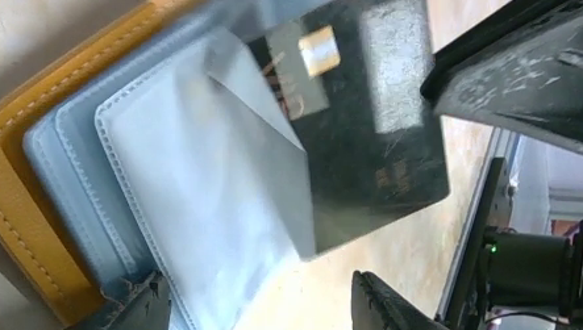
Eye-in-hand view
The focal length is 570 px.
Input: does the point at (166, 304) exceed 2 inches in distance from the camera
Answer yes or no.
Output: yes
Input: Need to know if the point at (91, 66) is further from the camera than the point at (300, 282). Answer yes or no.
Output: no
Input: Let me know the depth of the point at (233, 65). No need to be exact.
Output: Approximately 5 inches.
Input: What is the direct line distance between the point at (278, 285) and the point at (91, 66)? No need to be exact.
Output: Estimated: 5 inches.
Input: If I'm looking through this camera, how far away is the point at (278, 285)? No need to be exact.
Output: 8 inches or so.
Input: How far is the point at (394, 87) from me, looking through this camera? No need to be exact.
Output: Estimated at 6 inches.
